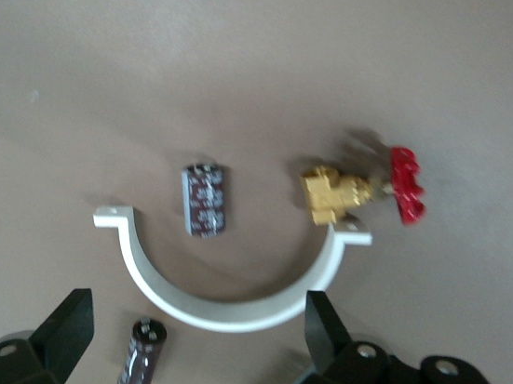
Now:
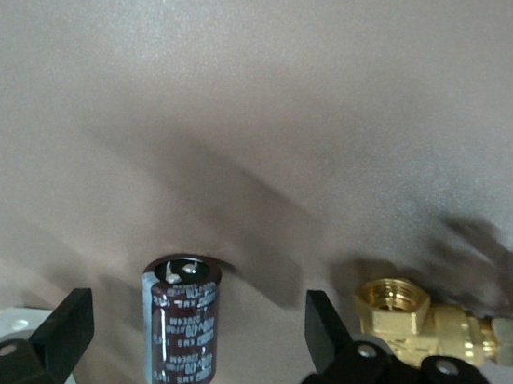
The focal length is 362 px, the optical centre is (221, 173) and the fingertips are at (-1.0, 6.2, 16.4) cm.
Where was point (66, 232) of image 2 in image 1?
[135, 156]
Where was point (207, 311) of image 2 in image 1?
[218, 187]
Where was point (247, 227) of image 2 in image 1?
[239, 145]
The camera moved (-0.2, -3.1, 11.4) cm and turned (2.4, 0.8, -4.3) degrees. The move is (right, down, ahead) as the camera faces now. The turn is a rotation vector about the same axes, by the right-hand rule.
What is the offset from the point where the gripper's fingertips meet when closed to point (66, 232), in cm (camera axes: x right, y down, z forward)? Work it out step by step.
In image 1: (135, 156)
Lens distortion: small
Without the rotation = (135, 156) rotated by (-2.4, -0.8, 4.3) degrees = (131, 165)
Shift in y = 165 - 232 = -67 px
Pixels from centre = 165 - 173 = -8 px
Depth = (focal length · move down - pixels from centre · move ahead) / shift = (362 · (-3.1) - (-8) · 11.4) / (-67) = (-1122.2 - (-91.2)) / (-67) = -1031 / (-67) = 15.4 cm
Right of the camera = (x - centre x) · depth / focal length = (66 - 221) · 15.4 / 362 = -6.6 cm
Down from the camera = (y - centre y) · depth / focal length = (232 - 173) · 15.4 / 362 = 2.5 cm
Offset = (right, down, depth) - fingertips = (-6.6, 2.5, 15.4) - (-1.0, 6.2, 16.4) = (-5.6, -3.7, -1.0) cm
Would the fingertips close on that exact spot? no
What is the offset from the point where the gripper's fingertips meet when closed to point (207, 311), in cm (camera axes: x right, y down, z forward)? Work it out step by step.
In image 1: (218, 187)
Lens distortion: small
Without the rotation = (218, 187) rotated by (-2.4, -0.8, 4.3) degrees = (211, 202)
Shift in y = 202 - 311 = -109 px
Pixels from centre = 202 - 173 = 29 px
Depth = (focal length · move down - pixels from centre · move ahead) / shift = (362 · (-3.1) - 29 · 11.4) / (-109) = (-1122.2 - 330.6) / (-109) = -1452.8 / (-109) = 13.3 cm
Right of the camera = (x - centre x) · depth / focal length = (207 - 221) · 13.3 / 362 = -0.5 cm
Down from the camera = (y - centre y) · depth / focal length = (311 - 173) · 13.3 / 362 = 5.1 cm
Offset = (right, down, depth) - fingertips = (-0.5, 5.1, 13.3) - (-1.0, 6.2, 16.4) = (0.5, -1.1, -3.1) cm
Would the fingertips close on that exact spot? maybe
